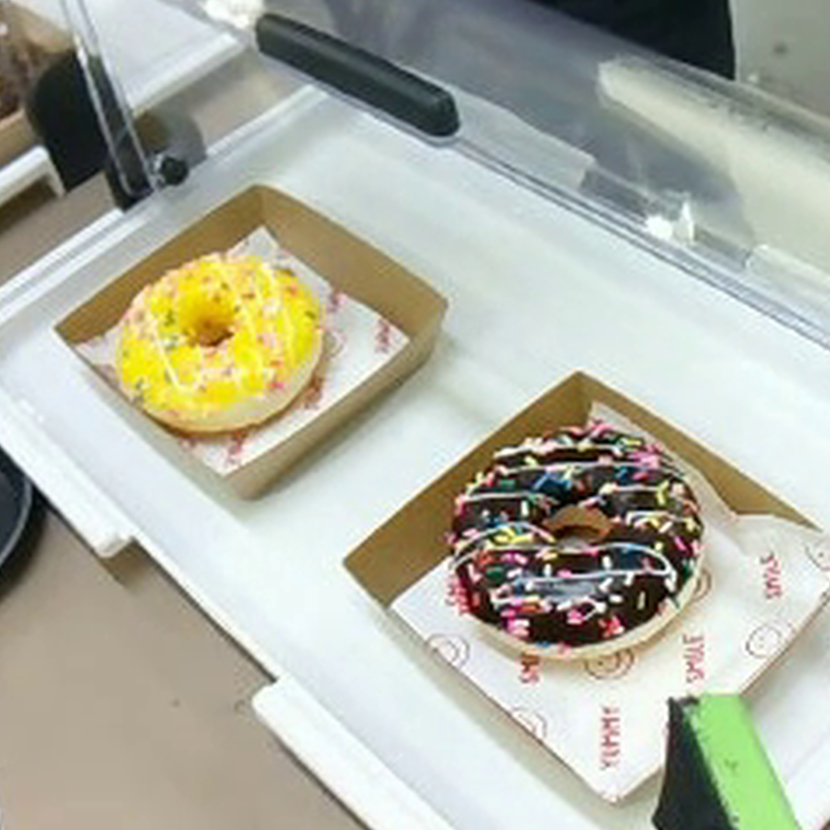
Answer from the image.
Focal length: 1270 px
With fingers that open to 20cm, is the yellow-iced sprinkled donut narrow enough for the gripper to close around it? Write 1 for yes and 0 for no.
1
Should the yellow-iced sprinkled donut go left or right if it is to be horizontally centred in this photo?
Right
